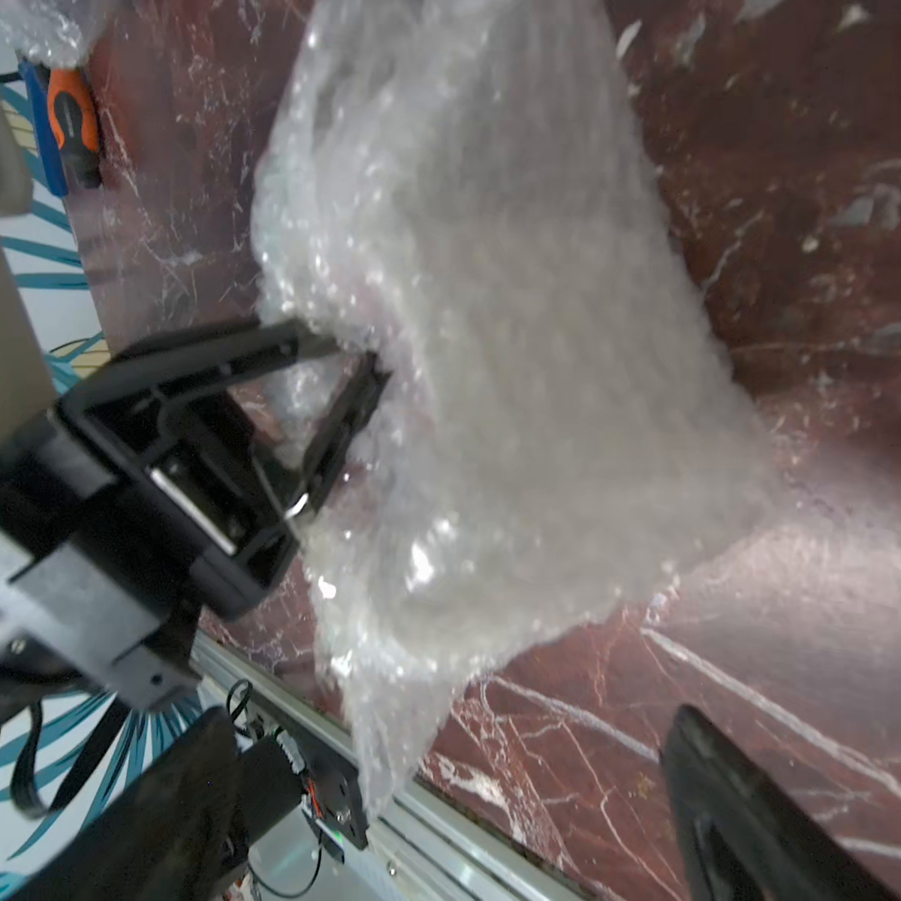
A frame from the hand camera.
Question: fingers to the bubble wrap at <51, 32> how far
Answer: 0.378 m

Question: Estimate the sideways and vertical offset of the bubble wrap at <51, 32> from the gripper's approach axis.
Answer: left: 0.216 m; up: 0.151 m

